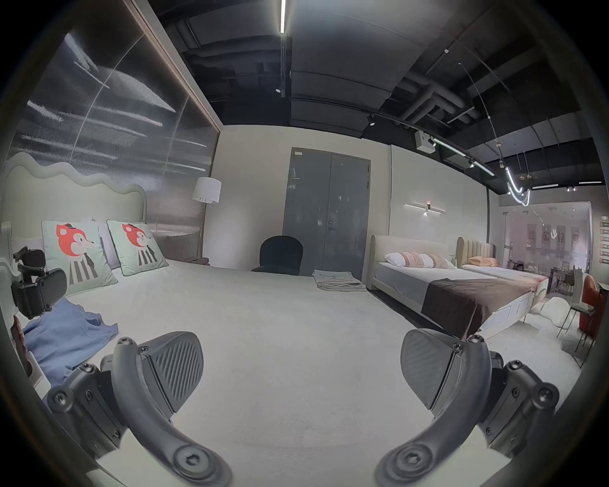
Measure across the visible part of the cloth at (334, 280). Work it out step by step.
Actual size ≈ 29.9 cm
Edge pixels: (315, 279), (361, 282)
Size in pixels = sqrt((361 - 315)^2 + (282 - 279)^2) = 46 px
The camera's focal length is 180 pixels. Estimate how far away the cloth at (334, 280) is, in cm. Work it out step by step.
Distance from the camera = focal length * actual size / size in pixels = 180 * 29.9 / 46 = 117.0 cm
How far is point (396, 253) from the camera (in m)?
2.605
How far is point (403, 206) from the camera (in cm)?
299.5
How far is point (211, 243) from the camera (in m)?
2.699
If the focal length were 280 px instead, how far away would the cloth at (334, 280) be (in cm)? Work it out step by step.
Distance from the camera = focal length * actual size / size in pixels = 280 * 29.9 / 46 = 182.0 cm
